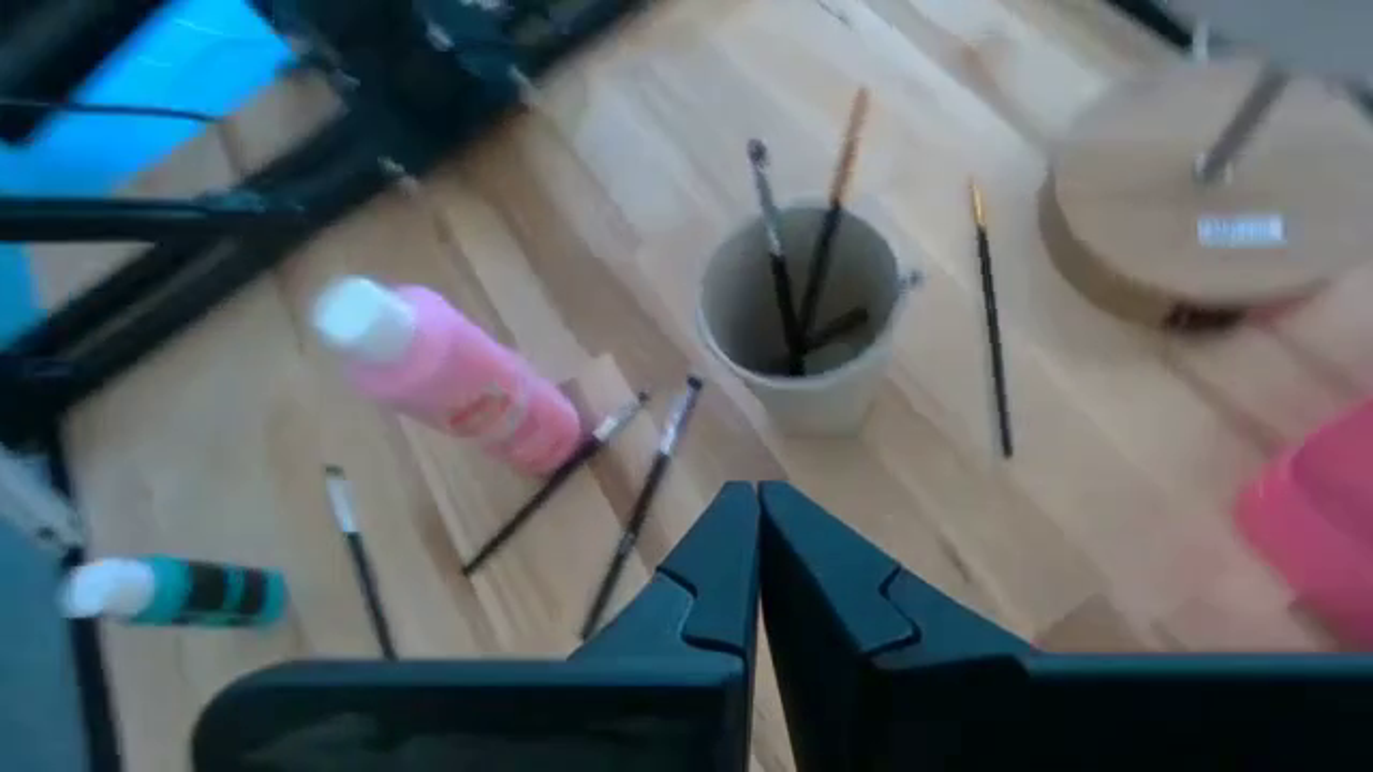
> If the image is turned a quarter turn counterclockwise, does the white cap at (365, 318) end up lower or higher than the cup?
lower
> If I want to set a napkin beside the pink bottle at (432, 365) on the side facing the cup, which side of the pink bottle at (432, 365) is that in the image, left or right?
right
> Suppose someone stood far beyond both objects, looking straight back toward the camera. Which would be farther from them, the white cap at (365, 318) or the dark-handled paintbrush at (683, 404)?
the white cap
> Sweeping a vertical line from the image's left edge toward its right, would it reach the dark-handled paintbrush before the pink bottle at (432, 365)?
no
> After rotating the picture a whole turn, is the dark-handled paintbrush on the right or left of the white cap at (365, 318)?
right
